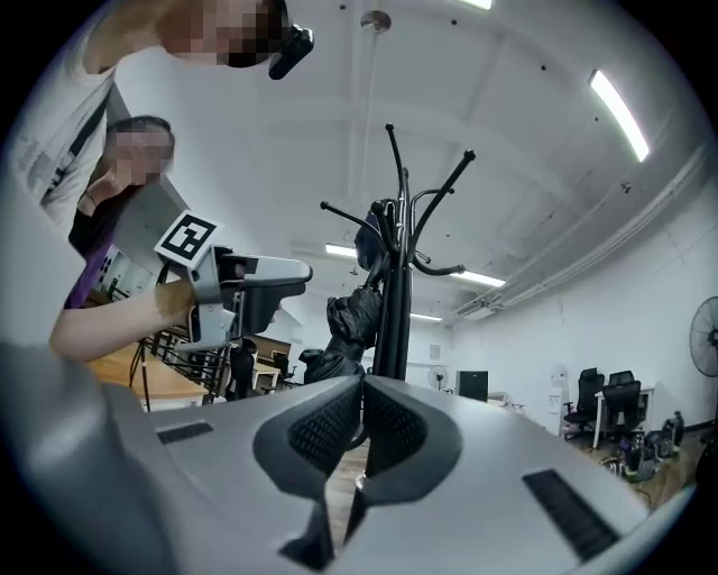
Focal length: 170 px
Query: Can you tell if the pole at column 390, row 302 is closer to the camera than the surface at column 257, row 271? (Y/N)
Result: N
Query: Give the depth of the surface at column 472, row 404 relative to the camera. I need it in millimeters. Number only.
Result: 58
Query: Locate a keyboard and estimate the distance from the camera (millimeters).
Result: not in frame
